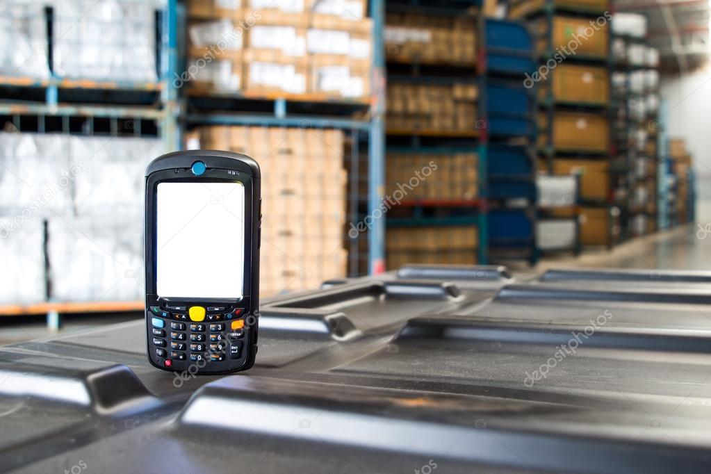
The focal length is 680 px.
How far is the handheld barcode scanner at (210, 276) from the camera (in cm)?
81.9
